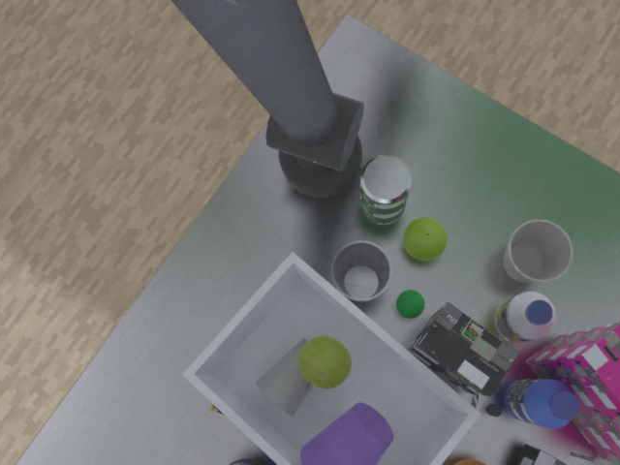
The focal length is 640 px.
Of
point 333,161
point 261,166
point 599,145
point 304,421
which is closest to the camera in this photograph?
point 333,161

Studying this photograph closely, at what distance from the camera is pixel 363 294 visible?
2.945 feet

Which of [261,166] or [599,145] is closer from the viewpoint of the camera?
[261,166]

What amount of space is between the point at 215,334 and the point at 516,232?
437 millimetres

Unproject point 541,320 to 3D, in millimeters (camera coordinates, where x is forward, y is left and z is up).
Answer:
(756, -279, -106)

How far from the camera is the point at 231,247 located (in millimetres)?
932

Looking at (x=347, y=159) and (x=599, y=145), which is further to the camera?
(x=599, y=145)

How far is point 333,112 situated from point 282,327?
0.331m

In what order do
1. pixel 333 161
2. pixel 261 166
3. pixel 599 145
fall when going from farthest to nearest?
pixel 599 145, pixel 261 166, pixel 333 161

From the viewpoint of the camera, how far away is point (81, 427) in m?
0.890

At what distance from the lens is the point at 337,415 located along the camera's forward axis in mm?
865

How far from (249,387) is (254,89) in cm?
48.1

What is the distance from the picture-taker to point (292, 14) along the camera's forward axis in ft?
1.428

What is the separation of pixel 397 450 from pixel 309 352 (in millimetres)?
202

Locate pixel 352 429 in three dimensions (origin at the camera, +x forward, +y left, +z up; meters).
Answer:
(0.733, -0.049, -0.228)

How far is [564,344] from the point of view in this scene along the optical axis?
30.42 inches

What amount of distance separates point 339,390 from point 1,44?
1.509 m

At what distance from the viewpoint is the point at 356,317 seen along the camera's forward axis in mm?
778

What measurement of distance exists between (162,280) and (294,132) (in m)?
0.348

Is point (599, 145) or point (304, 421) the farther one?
point (599, 145)

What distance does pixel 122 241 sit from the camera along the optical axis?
5.476 feet

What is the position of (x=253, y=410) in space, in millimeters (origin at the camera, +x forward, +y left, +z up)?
(874, 77, -243)

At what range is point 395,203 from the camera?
32.22 inches
